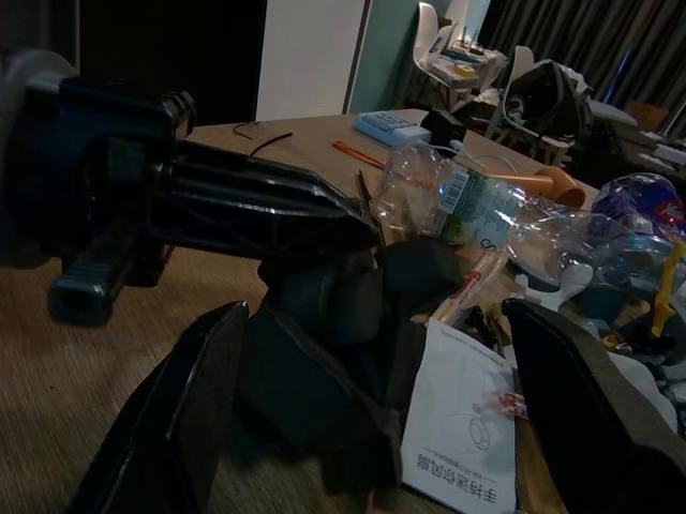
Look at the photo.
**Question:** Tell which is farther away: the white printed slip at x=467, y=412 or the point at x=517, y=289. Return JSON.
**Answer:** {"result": "point at x=517, y=289"}

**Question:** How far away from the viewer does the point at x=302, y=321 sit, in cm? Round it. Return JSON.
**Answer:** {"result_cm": 15}

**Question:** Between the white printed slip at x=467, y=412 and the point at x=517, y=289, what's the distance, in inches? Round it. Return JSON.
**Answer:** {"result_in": 5}

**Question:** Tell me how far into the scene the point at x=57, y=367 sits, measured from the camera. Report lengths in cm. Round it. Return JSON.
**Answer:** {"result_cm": 19}

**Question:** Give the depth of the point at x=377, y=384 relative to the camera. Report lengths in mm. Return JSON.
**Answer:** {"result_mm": 147}

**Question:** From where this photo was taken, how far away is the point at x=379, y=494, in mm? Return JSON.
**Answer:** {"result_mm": 176}

